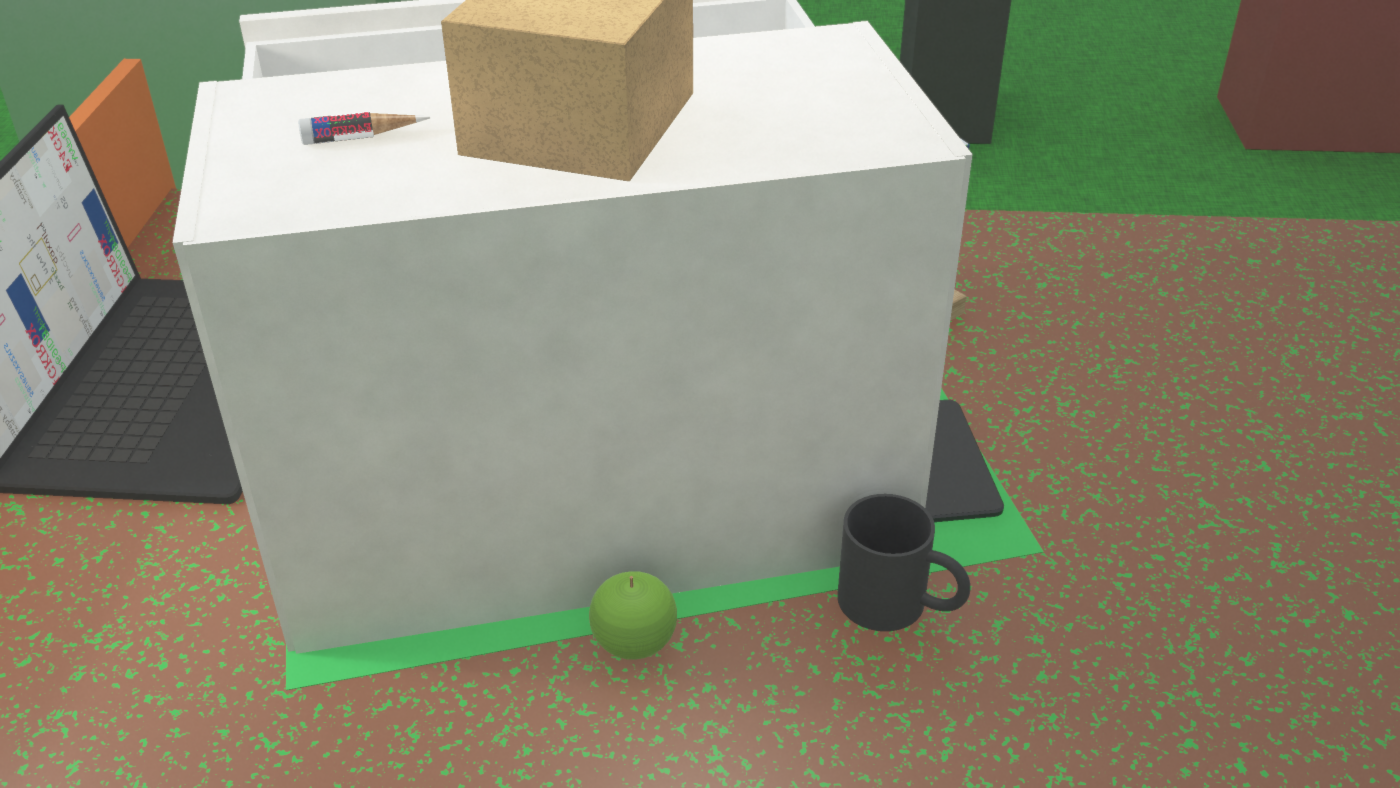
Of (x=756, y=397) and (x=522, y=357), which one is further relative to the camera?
(x=756, y=397)

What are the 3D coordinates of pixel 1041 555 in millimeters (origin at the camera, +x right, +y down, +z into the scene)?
(290, 137, 1157)

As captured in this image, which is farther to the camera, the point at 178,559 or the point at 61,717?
the point at 178,559

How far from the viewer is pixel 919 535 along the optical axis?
109.5 cm

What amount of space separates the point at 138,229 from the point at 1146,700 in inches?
47.48

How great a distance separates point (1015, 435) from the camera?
4.208ft

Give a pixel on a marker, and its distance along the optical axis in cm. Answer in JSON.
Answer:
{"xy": [351, 126], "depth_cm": 93.8}

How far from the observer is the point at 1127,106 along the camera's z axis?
3363 mm

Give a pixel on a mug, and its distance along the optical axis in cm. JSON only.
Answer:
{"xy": [891, 578], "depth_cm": 105.2}

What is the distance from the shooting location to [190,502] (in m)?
1.210

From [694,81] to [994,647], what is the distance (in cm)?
49.9

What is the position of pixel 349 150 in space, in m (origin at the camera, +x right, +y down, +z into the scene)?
(-0.242, -0.168, 0.938)

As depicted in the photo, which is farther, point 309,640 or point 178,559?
point 178,559

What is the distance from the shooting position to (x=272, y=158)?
929 mm

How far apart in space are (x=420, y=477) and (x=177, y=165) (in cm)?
164.8

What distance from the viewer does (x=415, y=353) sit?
92.6 cm

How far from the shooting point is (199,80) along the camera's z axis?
229.7 cm

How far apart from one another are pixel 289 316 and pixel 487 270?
132 mm

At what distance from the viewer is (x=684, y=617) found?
110.2 cm
